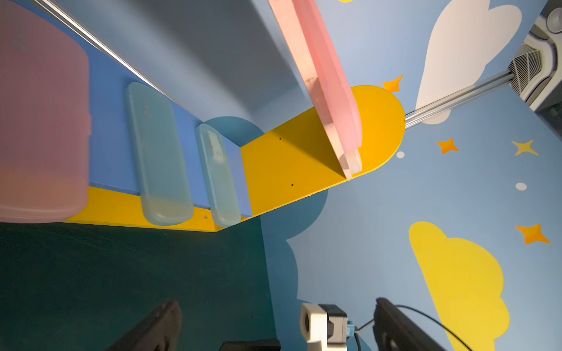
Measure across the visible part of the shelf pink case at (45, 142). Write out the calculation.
Real span ≈ 20.8 cm
Edge pixels: (45, 21), (45, 222)
Span in the image = 222 − 21 = 201 px
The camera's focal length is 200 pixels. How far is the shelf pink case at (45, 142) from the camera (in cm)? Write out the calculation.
Depth = focal length × real span / span in the image = 200 × 20.8 / 201 = 20.7 cm
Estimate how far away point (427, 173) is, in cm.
65.6
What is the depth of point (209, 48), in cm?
41.4
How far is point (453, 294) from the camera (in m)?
0.548
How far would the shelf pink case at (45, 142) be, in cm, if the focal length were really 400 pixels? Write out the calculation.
Depth = focal length × real span / span in the image = 400 × 20.8 / 201 = 41.4 cm
